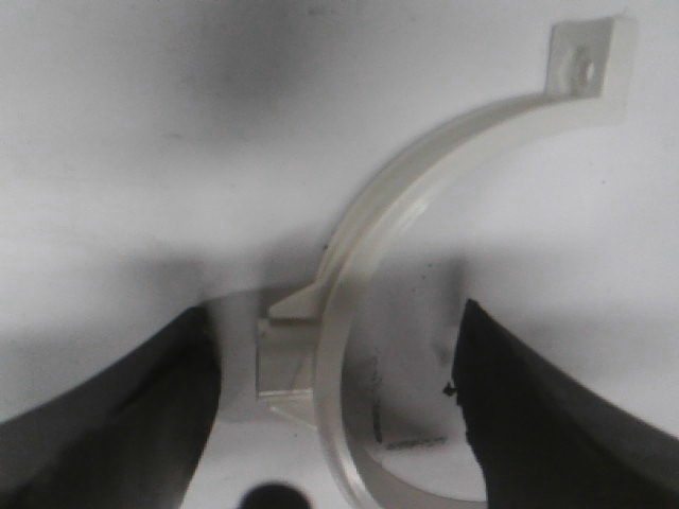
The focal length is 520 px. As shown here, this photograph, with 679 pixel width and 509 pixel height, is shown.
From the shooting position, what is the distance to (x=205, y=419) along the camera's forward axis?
11.3 cm

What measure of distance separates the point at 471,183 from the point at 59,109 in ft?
0.29

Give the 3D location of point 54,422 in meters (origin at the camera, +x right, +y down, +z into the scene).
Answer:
(-0.039, 0.026, 0.071)

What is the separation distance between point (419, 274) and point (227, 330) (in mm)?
48

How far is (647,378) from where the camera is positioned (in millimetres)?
149

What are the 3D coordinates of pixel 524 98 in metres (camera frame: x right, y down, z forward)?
(0.042, -0.030, 0.119)

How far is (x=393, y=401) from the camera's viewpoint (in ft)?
0.44

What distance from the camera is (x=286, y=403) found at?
0.390ft

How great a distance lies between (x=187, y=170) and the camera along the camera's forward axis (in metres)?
0.11

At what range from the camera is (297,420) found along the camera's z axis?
12.1 cm

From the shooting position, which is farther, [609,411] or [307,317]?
[307,317]

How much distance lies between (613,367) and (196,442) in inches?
4.42

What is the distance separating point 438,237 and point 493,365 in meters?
0.04

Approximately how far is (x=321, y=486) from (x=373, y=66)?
10.6 cm

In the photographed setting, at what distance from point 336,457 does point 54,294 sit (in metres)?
0.07

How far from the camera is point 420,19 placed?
4.38 inches

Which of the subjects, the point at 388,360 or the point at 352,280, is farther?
the point at 388,360

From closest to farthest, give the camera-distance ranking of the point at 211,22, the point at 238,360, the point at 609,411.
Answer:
the point at 609,411 → the point at 211,22 → the point at 238,360

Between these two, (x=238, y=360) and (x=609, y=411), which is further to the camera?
(x=238, y=360)

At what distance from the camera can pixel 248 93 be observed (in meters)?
0.11

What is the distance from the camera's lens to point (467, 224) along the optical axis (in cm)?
12.6

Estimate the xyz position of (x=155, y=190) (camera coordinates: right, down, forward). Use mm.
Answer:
(-40, -9, 112)

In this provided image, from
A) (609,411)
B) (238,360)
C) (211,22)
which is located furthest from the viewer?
(238,360)
